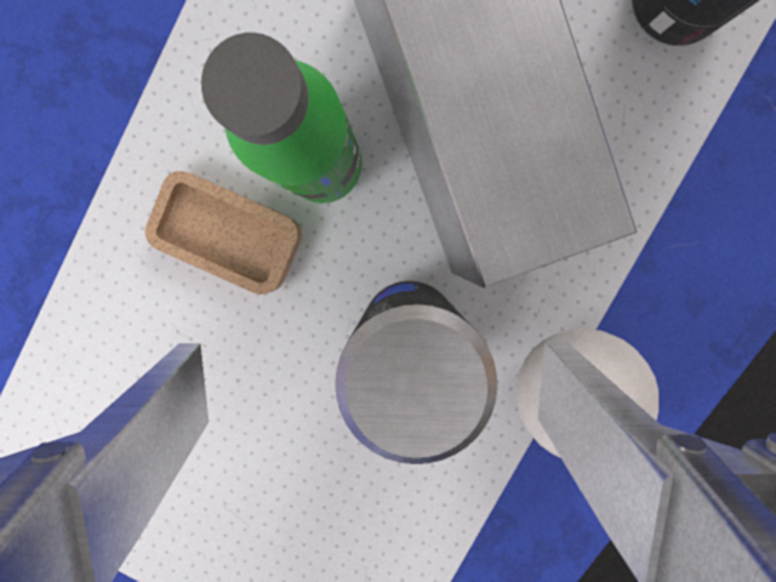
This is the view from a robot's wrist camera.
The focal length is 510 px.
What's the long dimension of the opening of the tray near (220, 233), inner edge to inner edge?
6.7 cm
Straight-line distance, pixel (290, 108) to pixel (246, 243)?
14.8 cm
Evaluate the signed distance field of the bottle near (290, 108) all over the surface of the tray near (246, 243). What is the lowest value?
1.3 cm
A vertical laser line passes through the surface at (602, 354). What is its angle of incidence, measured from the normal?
50 degrees
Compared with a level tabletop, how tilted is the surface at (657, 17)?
90 degrees
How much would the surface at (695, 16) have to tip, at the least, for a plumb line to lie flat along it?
0 degrees
